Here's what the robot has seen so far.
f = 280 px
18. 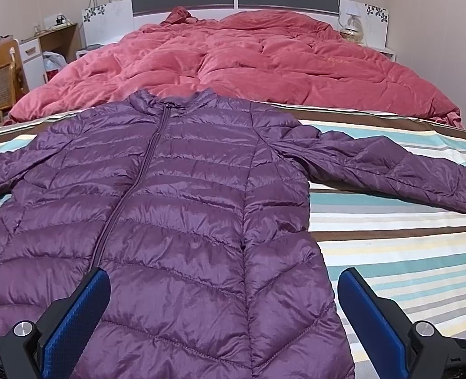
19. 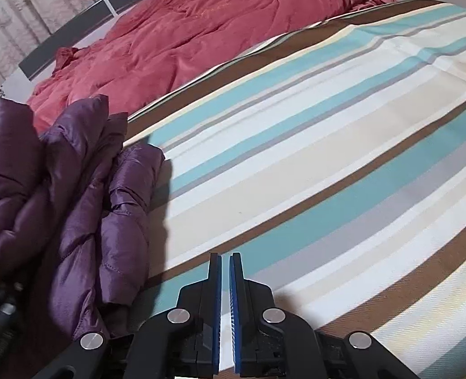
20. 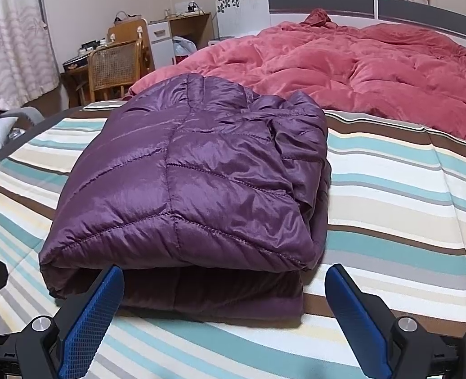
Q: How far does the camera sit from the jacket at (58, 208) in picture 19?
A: Roughly 169 mm from the viewpoint.
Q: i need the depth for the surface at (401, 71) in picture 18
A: Roughly 937 mm from the viewpoint.
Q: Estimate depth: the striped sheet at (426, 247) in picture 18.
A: Its depth is about 283 mm.
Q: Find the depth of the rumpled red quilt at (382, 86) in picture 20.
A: It's roughly 600 mm from the lens.
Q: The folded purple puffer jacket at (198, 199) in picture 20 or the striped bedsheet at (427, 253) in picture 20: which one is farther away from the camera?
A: I'd go with the striped bedsheet.
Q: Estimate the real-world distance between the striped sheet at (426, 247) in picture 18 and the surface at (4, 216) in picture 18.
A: roughly 559 mm
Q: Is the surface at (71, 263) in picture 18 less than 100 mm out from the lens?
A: No.
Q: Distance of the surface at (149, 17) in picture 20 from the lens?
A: The depth is 2290 mm.
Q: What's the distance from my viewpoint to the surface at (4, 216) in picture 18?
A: Around 286 mm.
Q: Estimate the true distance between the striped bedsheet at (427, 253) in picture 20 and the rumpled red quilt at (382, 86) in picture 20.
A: Just about 551 mm.
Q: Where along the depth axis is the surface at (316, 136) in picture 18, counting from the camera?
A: It's roughly 453 mm from the lens.
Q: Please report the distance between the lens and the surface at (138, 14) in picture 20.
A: About 2166 mm from the camera.
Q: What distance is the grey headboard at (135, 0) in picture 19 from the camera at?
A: Maybe 1721 mm.
